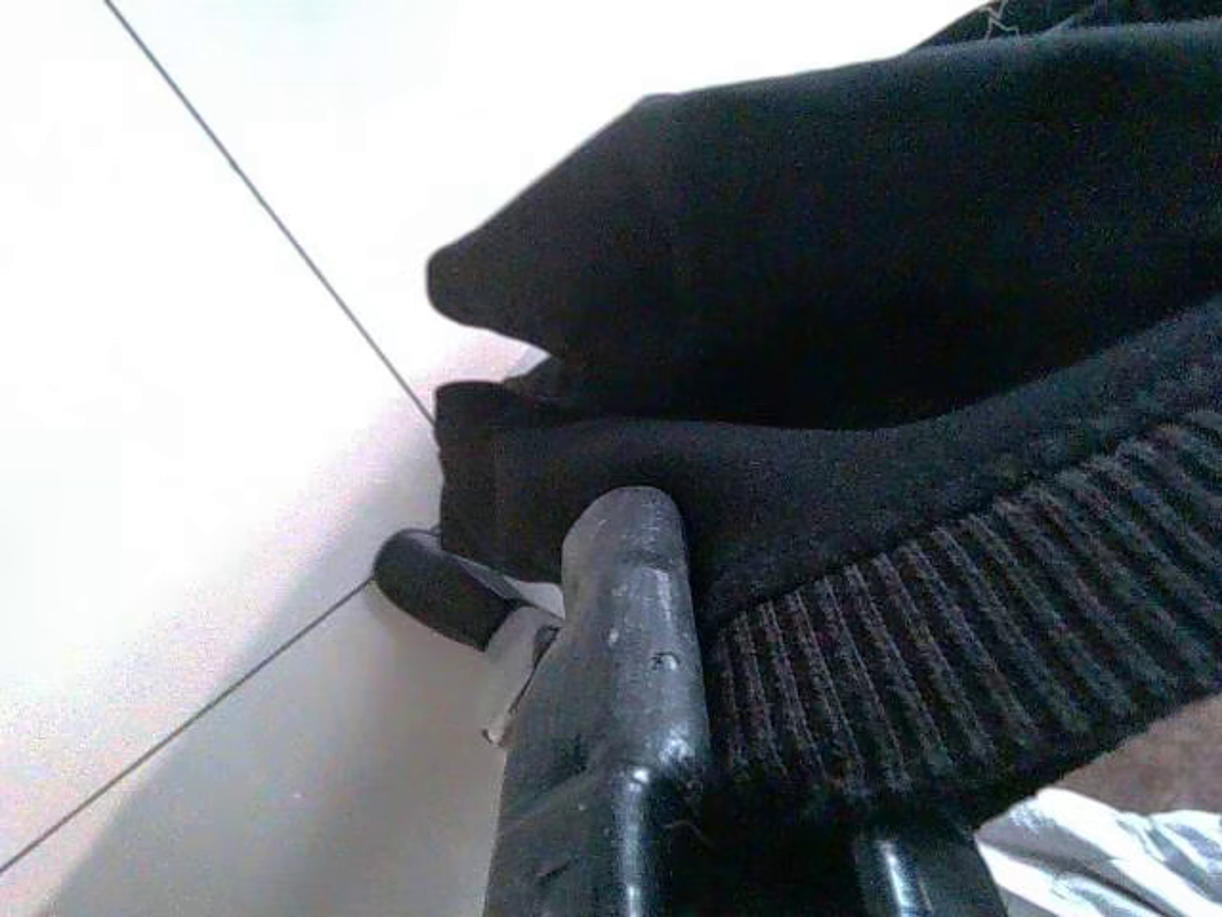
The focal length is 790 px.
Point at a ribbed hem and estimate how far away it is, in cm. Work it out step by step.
Position in the image: (965, 663)
Opposite edges: (929, 530), (1043, 784)
Size in the image = √((1043 - 929)² + (784 - 530)²) = 278 px
True size ≈ 2.1 cm
Distance from the camera = focal length × true size / size in the image = 790 × 2.1 / 278 = 6.0 cm
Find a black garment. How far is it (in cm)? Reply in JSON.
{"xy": [905, 610], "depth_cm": 6.5}
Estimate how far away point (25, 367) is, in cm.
53.7
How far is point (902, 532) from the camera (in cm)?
7.0
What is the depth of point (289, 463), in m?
0.604
